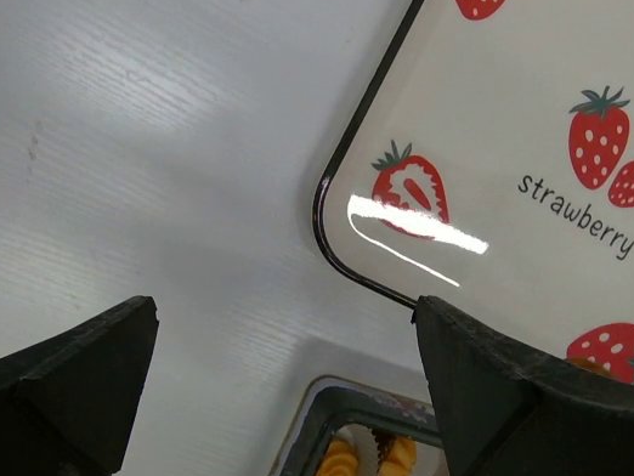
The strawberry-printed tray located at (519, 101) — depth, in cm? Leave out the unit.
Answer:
30
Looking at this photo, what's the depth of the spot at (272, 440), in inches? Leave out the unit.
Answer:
12
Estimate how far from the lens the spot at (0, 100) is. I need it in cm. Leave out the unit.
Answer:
23
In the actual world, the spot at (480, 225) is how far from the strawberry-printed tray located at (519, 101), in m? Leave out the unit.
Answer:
0.08
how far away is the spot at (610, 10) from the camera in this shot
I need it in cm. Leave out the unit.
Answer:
30
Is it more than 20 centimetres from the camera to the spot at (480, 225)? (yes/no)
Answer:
yes
